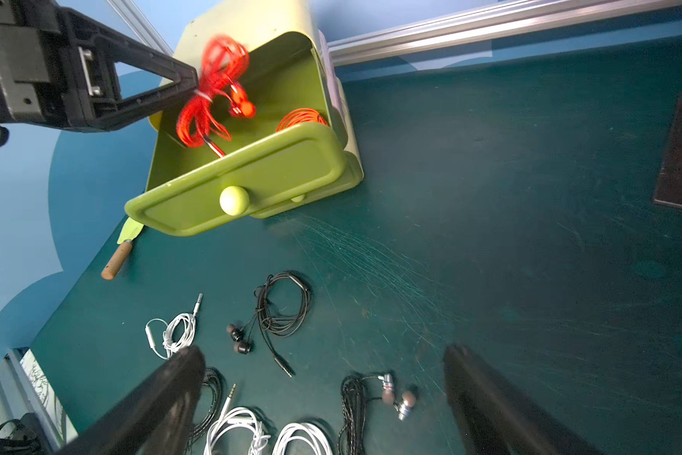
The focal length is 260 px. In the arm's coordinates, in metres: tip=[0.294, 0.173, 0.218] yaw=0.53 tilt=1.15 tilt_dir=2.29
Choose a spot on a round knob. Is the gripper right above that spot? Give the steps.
Round knob: pixel (233, 197)
Going straight down, the gripper lands at: (400, 406)
Offset right in the image ≈ -0.085 m
Offset up in the image ≈ 0.125 m
Image right, in the arm's axes = (cos(yaw), sin(yaw)) = (cos(0.53), sin(0.53)) = (0.863, 0.506)
Image up, in the arm's axes = (-sin(yaw), cos(yaw)) = (-0.506, 0.863)
Move = offset right * image right + offset up * image up = -0.085 * (0.863, 0.506) + 0.125 * (-0.506, 0.863) = (-0.137, 0.065) m
Target = tip + move = (0.294, 0.173) + (-0.137, 0.065) = (0.157, 0.238) m
Length of the move = sqrt((-0.137)^2 + 0.065^2) = 0.152 m
Lined up (within 0.02 m)? 0.152 >= 0.02, so no
